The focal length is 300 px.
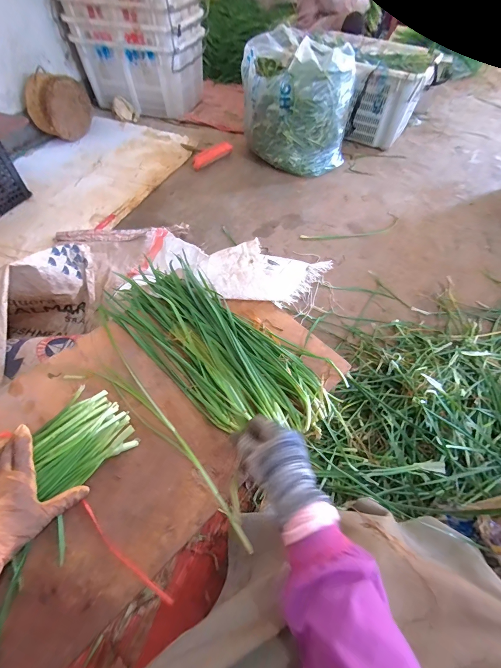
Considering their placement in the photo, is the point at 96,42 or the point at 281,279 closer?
the point at 281,279

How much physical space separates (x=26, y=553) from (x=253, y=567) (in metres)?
0.302

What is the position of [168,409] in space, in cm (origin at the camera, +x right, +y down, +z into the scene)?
(-13.7, 12.7, 50.8)

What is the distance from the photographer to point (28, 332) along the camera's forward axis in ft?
3.305

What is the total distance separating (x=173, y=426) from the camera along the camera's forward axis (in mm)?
484

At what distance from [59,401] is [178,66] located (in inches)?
83.99

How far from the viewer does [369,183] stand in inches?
61.74

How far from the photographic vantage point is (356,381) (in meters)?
0.895

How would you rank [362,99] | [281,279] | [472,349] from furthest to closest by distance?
[362,99]
[472,349]
[281,279]

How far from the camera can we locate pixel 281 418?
0.493m

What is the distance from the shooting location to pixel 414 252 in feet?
4.121

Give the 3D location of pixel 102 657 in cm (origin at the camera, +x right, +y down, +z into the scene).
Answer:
(-28.6, 62.2, 58.3)

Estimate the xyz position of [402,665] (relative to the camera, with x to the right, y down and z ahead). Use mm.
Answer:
(115, 250, 228)

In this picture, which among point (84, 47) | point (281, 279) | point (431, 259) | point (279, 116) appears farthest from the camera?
point (84, 47)

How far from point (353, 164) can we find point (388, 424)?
58.71 inches

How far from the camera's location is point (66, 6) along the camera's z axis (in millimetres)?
1748

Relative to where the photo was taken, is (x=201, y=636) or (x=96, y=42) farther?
(x=96, y=42)

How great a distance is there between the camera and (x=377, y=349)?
0.974 meters

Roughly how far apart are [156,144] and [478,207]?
1749 millimetres

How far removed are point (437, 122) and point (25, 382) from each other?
281.8 centimetres

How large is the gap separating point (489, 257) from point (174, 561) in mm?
1541

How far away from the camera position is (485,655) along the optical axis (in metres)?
0.303
